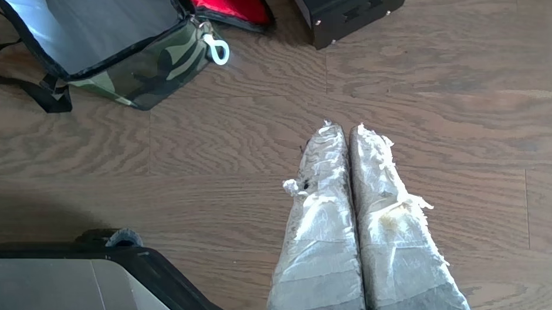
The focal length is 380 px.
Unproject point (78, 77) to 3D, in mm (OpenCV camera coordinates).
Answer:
(-256, -101, 520)

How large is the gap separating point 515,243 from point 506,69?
0.927 ft

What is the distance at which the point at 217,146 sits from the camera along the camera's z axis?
65.1 cm

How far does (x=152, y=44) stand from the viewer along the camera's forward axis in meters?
0.51

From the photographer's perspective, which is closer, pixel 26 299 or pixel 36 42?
pixel 26 299

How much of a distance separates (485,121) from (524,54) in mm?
132

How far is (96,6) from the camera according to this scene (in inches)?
27.55

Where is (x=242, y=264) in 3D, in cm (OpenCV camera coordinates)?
(-5.5, 18.0, 62.7)

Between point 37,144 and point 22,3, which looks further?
point 37,144

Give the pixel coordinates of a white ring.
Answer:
[219,53]

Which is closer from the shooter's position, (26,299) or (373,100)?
(26,299)

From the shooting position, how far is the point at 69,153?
27.13 inches

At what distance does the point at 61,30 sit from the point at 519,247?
810mm

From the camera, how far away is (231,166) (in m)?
0.64

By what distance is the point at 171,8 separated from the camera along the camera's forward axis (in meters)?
0.68

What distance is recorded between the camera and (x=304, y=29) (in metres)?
0.65

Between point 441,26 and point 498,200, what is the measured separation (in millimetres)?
302

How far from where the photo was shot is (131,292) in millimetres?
406
